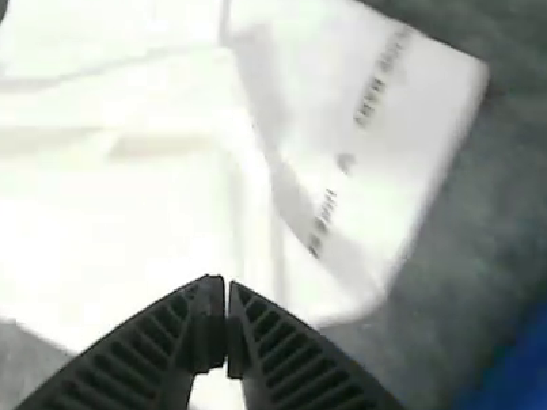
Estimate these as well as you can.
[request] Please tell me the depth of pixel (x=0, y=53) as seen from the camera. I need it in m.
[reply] 0.160 m.
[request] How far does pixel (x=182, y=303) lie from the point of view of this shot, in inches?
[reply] 4.8 in.
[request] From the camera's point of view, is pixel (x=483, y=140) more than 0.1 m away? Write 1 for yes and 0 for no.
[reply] 1
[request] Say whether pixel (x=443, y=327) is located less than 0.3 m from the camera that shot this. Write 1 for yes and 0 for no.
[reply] 1
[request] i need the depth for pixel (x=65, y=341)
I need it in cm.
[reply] 18.4 cm.
